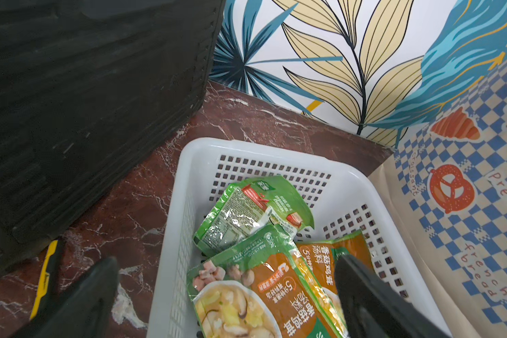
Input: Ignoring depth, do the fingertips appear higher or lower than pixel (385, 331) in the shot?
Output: higher
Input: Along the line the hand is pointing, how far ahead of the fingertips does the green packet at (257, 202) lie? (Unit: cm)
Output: 18.8cm
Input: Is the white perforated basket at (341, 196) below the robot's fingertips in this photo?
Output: no
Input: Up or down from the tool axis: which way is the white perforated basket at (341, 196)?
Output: down
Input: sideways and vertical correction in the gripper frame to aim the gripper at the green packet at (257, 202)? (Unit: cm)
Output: right: 4.4cm, down: 13.8cm
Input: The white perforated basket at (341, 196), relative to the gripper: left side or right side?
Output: right
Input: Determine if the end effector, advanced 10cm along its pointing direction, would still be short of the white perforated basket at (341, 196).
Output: yes
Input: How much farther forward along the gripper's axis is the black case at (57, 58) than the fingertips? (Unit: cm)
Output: 10.1cm
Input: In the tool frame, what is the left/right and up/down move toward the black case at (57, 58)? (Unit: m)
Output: left: 0.116m, up: 0.061m
